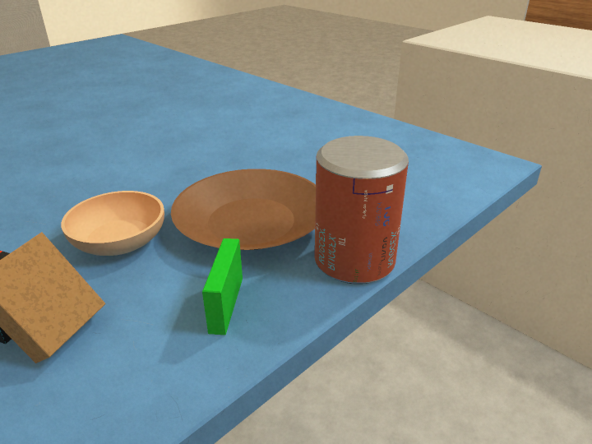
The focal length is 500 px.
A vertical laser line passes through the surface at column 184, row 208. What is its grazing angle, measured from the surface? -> 56 deg.
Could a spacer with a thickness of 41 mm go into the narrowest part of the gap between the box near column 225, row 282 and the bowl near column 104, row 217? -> Yes.
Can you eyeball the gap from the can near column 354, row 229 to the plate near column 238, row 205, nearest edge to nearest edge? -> 4 mm.
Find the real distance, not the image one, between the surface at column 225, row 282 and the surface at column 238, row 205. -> 178 mm.
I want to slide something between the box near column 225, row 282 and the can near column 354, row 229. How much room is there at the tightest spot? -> 67 mm.
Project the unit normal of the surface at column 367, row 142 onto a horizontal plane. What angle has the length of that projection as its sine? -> 0 deg.
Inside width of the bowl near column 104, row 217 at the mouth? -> 88 mm.
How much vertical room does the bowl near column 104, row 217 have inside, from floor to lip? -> 24 mm.
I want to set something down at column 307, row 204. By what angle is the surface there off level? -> 34 deg.
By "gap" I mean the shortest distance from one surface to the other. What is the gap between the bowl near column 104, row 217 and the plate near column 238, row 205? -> 6 mm.
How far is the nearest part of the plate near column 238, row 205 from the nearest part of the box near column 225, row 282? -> 12 mm.
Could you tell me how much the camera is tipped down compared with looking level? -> 33 deg.
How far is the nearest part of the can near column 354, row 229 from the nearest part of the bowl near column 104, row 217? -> 147 mm.
